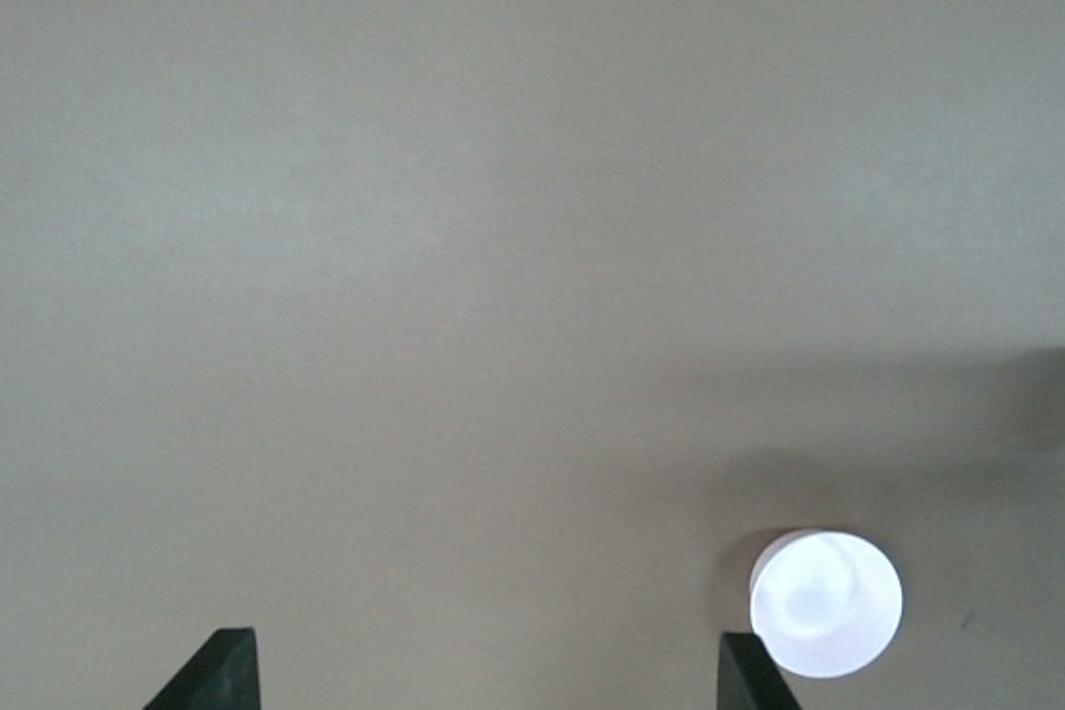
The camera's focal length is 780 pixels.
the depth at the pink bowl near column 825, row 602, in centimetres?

~63.1 centimetres

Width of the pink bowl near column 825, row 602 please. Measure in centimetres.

~11.7 centimetres

